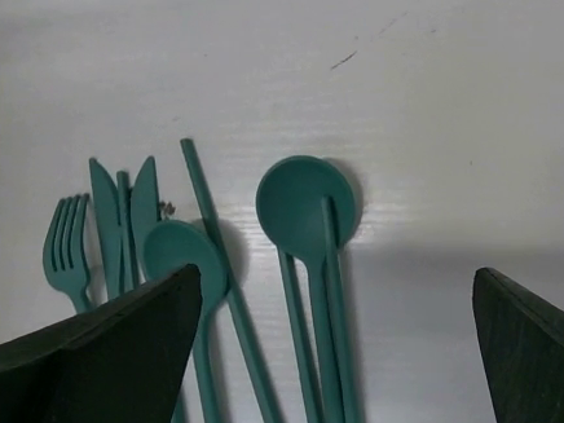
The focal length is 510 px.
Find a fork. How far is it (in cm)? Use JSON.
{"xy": [65, 259], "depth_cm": 23.8}
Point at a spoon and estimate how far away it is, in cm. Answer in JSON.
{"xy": [175, 243], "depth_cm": 22.3}
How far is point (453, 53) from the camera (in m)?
0.21
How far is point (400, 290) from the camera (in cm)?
21.4
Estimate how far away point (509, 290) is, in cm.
12.0
